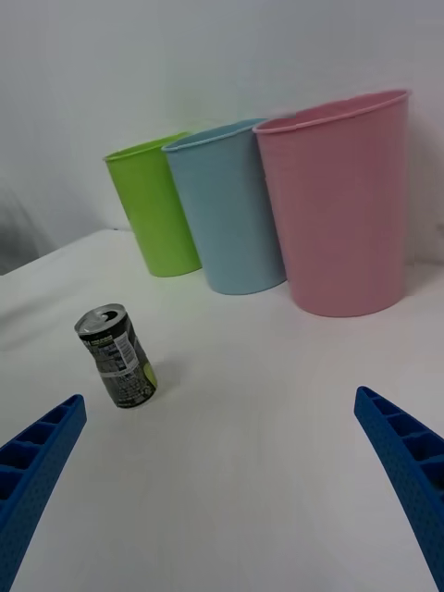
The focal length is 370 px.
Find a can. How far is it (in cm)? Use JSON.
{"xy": [116, 355], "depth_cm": 35.6}
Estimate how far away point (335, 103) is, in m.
0.438
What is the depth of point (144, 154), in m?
0.560
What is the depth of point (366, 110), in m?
0.314
